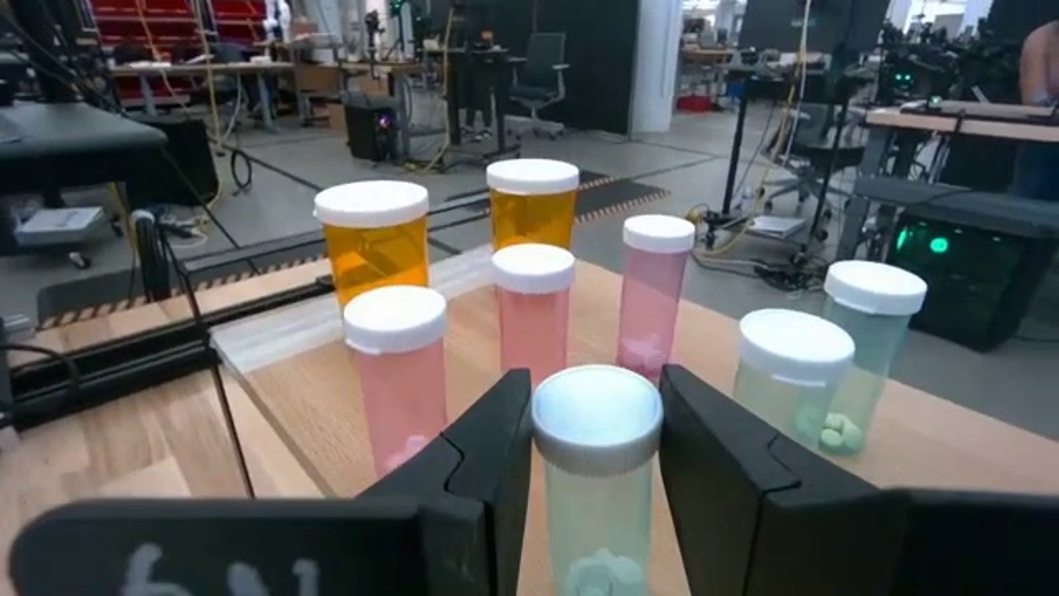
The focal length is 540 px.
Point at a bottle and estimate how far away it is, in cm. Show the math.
Location: (659, 234)
Edge pixels: (622, 295), (678, 298)
Size in the image = sqrt((678 - 622)**2 + (298 - 295)**2) = 56 px
True size ~ 2.2 cm
Distance from the camera = focal length * true size / size in the image = 540 * 2.2 / 56 = 21.2 cm
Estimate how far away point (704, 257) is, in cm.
287.5
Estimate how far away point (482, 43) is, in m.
4.379
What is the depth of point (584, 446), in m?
0.094
